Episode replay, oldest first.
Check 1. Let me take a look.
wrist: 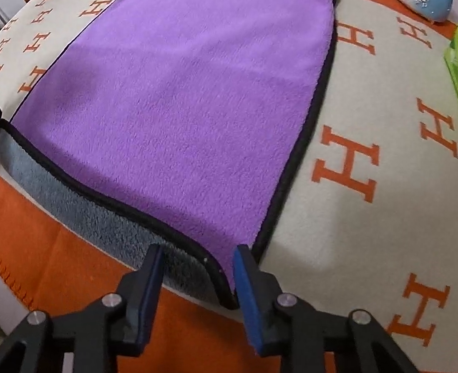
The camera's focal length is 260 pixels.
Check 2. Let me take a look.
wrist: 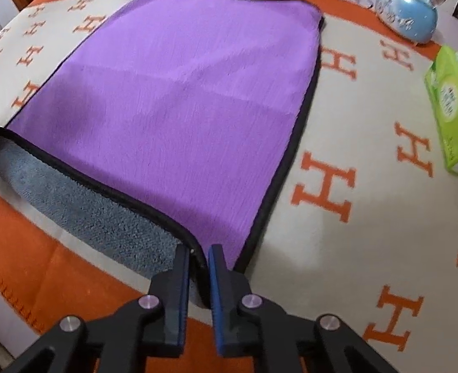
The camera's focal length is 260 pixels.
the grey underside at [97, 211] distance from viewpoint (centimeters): 15.4
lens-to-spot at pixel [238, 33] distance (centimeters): 24.2
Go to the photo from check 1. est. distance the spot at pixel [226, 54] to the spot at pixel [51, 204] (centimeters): 18.5
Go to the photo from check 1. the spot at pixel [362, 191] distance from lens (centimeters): 15.3
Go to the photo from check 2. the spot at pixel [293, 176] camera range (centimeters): 18.5
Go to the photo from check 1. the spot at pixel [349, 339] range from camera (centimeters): 6.3
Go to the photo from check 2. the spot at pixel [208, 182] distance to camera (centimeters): 18.0
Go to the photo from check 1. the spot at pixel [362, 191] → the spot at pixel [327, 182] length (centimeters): 2.5
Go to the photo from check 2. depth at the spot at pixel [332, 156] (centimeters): 19.1
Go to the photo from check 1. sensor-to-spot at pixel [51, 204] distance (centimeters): 15.4
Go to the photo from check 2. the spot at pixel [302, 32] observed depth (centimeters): 23.8
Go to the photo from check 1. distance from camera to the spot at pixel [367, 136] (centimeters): 16.6
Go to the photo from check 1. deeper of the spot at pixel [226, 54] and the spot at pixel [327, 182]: spot at pixel [226, 54]
